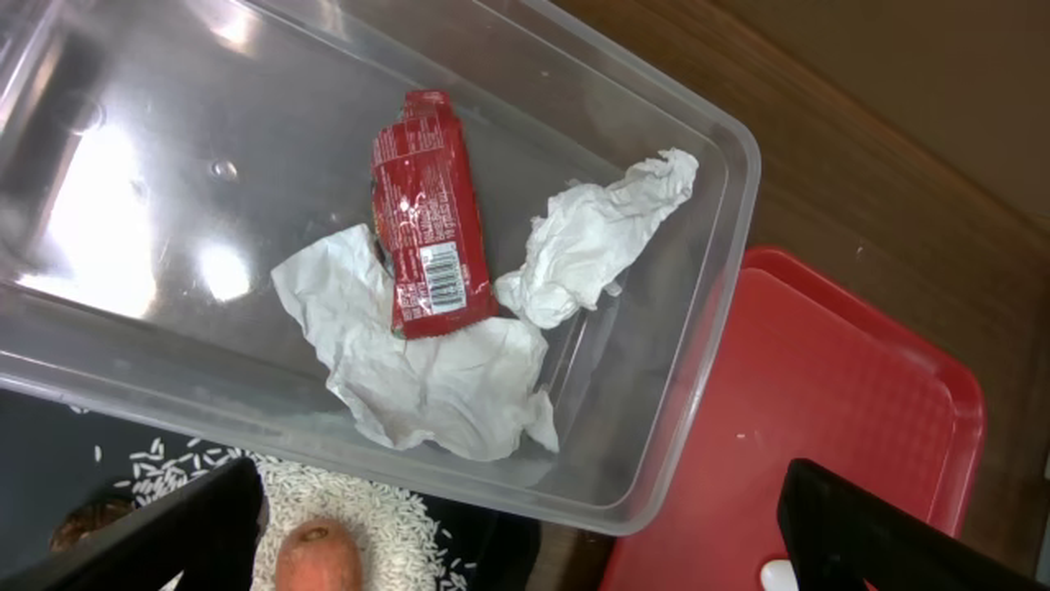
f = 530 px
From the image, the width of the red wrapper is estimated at 4.7 centimetres.
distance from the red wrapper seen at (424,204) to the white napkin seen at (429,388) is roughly 8.8 centimetres
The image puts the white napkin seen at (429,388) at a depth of 25.8 centimetres.
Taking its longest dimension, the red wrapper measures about 12.3 centimetres.
